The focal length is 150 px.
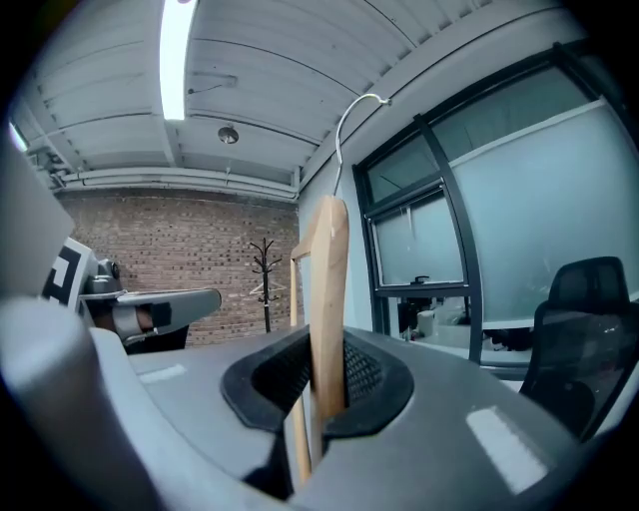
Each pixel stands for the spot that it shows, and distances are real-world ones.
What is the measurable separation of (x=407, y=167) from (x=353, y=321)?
1.572 meters

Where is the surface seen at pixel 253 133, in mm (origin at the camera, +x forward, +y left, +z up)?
(1327, 804, 1361)

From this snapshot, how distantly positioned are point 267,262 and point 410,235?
1787mm

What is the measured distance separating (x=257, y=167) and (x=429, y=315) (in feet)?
8.906

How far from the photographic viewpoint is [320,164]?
1.741 m

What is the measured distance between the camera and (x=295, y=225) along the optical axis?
92.90 inches

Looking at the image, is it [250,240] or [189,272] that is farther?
[250,240]

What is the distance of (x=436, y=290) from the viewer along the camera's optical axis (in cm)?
94.0

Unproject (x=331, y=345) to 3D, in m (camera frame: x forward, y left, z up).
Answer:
(0.086, -0.005, -0.058)

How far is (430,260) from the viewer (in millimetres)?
1059

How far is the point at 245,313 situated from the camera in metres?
1.742

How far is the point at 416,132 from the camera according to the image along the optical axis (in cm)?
105.6

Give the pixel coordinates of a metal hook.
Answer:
[337,139]

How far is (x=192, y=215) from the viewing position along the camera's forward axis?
1.556 meters

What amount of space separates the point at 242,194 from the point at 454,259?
2.586 m

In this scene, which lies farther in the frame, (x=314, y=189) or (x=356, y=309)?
(x=314, y=189)

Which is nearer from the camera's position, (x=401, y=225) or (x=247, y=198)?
(x=401, y=225)

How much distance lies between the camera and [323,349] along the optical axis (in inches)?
3.32
